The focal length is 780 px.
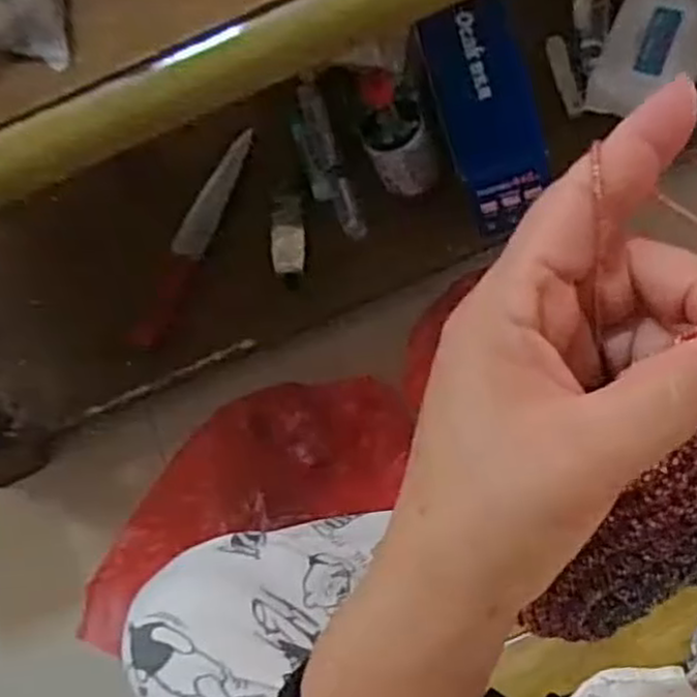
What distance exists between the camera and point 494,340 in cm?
19.1

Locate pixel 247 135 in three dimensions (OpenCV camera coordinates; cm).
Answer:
(-9.7, -22.9, 101.0)

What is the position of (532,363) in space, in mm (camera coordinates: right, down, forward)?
(46, 4, 190)

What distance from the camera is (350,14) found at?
1.907 ft

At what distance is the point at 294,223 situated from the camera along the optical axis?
94.6 cm

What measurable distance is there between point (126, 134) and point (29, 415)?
51.3 centimetres

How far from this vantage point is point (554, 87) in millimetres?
906

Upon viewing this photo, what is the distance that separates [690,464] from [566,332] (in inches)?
1.87

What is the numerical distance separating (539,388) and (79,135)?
45.9 centimetres

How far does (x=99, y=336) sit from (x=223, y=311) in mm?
142

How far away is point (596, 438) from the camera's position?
174 millimetres

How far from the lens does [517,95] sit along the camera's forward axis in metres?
0.79

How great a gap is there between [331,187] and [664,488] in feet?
2.59

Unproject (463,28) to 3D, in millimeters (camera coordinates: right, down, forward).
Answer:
(124, -297, 815)

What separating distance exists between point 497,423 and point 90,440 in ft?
2.98

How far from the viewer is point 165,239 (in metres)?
1.02

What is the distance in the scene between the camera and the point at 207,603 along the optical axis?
504 mm

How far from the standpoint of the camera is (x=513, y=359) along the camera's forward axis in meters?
0.19
